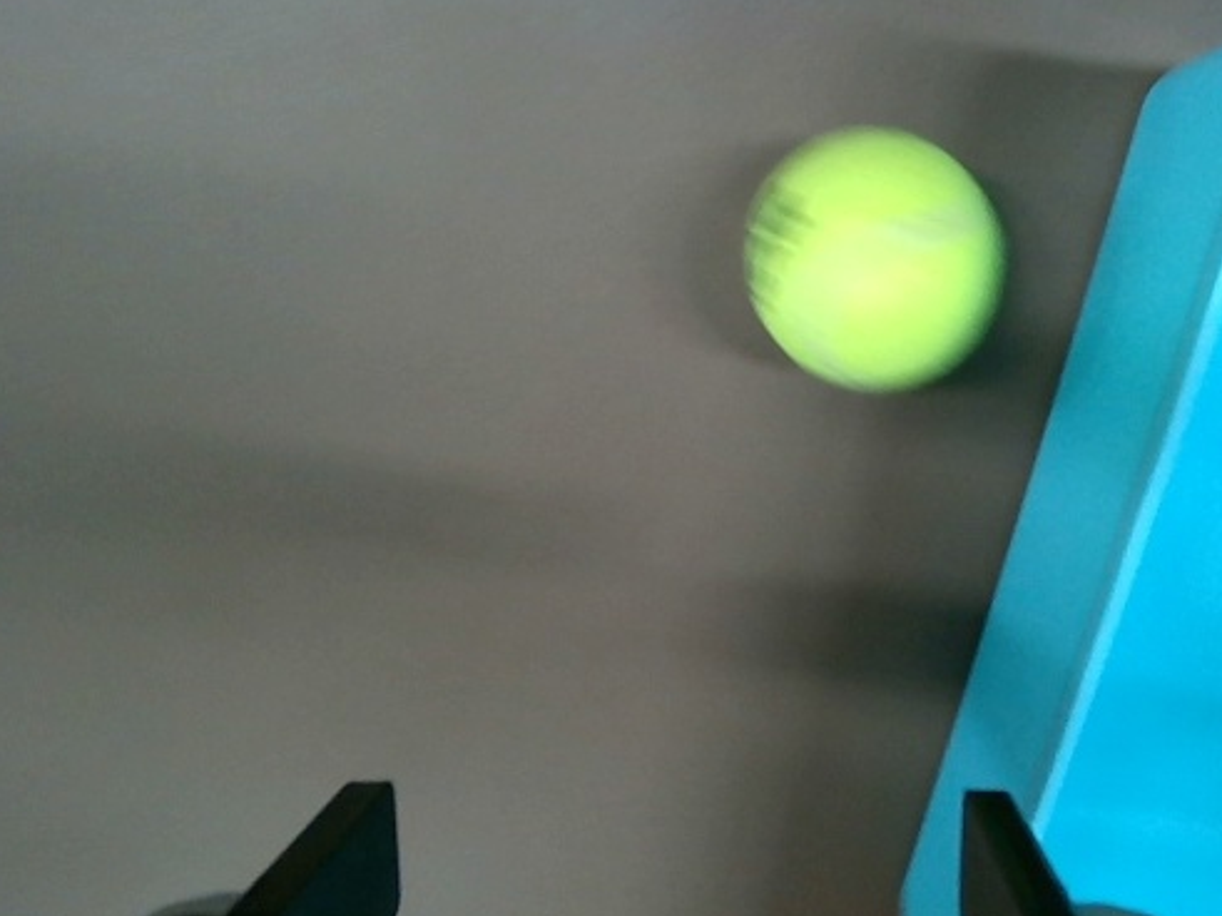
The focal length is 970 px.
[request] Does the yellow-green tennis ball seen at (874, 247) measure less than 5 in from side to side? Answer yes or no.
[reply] yes
